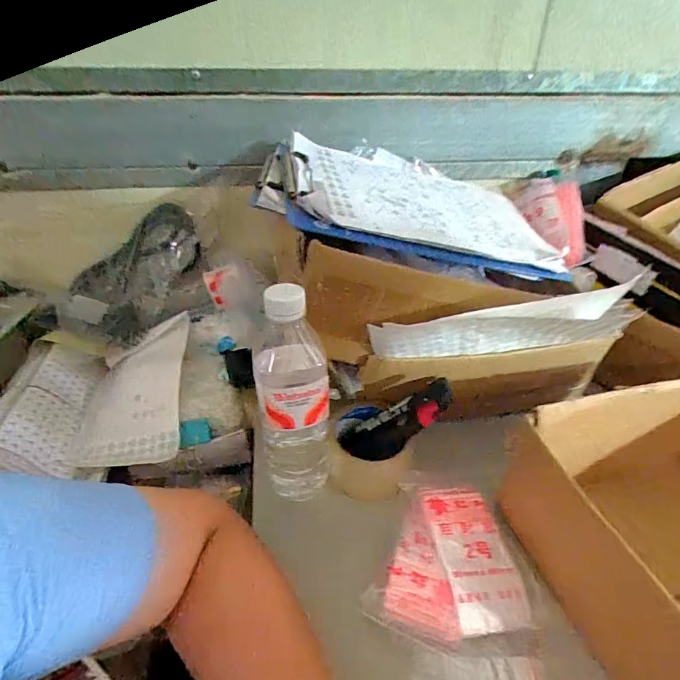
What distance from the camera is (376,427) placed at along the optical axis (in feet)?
1.449

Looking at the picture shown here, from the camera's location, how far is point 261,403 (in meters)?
0.359

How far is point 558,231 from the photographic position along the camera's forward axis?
565 millimetres

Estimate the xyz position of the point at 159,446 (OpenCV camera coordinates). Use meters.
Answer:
(-0.209, 0.123, 0.492)

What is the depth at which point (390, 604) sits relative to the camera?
1.109ft

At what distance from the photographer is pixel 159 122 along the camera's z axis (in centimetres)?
58.4

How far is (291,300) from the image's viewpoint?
32.6 cm

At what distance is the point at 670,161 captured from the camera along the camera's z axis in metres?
0.636

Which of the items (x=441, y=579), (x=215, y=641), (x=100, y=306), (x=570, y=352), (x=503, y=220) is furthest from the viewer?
(x=100, y=306)

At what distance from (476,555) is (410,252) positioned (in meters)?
0.279

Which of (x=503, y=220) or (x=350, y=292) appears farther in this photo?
(x=503, y=220)

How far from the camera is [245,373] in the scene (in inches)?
20.88

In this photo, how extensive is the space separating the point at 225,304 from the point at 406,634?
46.2cm

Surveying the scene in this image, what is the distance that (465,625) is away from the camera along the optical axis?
32.9 centimetres

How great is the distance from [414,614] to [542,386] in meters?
0.290

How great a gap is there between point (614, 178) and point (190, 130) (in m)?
0.626

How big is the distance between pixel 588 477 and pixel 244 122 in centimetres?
65.6

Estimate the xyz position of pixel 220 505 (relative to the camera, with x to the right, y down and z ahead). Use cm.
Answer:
(-10.0, 13.8, 35.4)

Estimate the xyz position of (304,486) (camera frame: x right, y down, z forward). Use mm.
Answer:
(-37, 153, 443)

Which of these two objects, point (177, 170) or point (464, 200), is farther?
point (177, 170)

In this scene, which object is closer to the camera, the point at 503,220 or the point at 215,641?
the point at 215,641

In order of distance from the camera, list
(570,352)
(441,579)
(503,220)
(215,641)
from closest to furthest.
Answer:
1. (215,641)
2. (441,579)
3. (570,352)
4. (503,220)

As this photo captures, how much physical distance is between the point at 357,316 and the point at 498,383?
186mm
